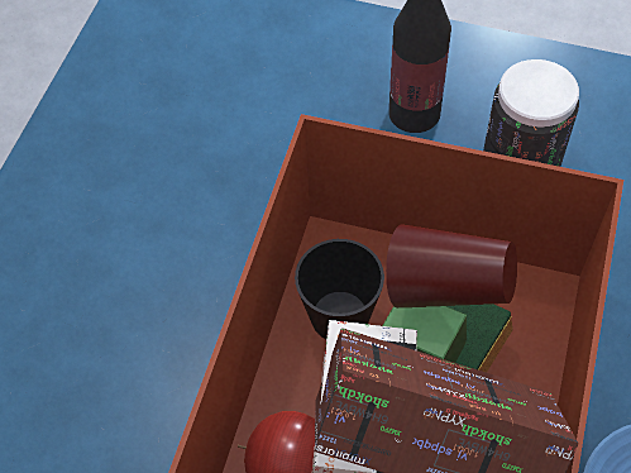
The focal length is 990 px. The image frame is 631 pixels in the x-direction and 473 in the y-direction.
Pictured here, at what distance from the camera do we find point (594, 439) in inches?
36.91

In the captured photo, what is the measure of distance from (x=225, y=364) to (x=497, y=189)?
12.22 inches

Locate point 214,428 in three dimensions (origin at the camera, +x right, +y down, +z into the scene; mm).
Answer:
(-88, 166, 853)

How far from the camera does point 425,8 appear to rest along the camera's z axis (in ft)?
3.249

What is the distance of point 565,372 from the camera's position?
3.109 feet

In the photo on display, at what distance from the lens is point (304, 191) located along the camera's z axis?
101.3 centimetres

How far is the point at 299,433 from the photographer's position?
2.761 feet

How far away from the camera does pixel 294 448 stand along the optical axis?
833 mm

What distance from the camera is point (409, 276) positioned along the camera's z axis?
835 millimetres

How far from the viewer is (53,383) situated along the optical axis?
0.983 m

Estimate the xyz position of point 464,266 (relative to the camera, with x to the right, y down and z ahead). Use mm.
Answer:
(123, 25, 821)

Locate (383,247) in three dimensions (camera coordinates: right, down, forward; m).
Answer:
(0.073, 0.011, 1.053)

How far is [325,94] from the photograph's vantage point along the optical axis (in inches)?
46.10
